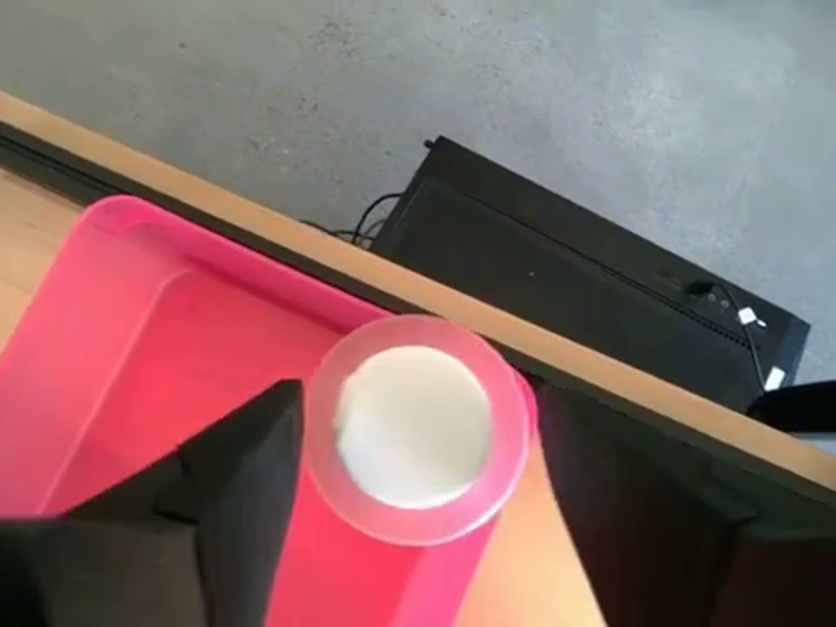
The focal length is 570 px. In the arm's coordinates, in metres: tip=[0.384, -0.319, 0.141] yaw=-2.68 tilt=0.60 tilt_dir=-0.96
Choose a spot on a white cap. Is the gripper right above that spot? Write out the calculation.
White cap: at (417, 418)
Where the gripper would land: (427, 405)
Offset right in the picture ≈ -0.002 m
Offset up in the picture ≈ -0.002 m
Picture right, in the arm's axes = (cos(yaw), sin(yaw)) = (cos(-2.68), sin(-2.68)) = (-0.895, -0.445)
Picture up, in the arm's axes = (-sin(yaw), cos(yaw)) = (0.445, -0.895)
Move = offset right × picture right + offset up × picture up = -0.002 × (-0.895, -0.445) + (-0.002) × (0.445, -0.895) = (0.001, 0.003) m
Target = tip + move = (0.384, -0.319) + (0.001, 0.003) = (0.385, -0.316) m
Length of the move = √(0.001² + 0.003²) = 0.003 m
Lined up (within 0.02 m)? 0.003 < 0.02, so yes
